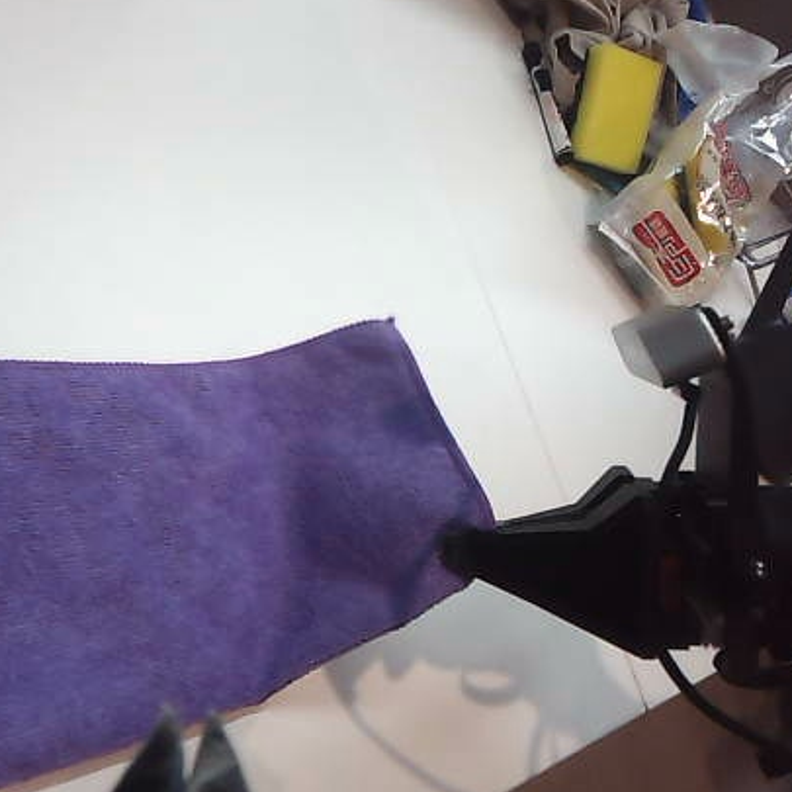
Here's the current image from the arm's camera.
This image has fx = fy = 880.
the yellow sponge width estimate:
74 mm.
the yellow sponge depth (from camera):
820 mm.
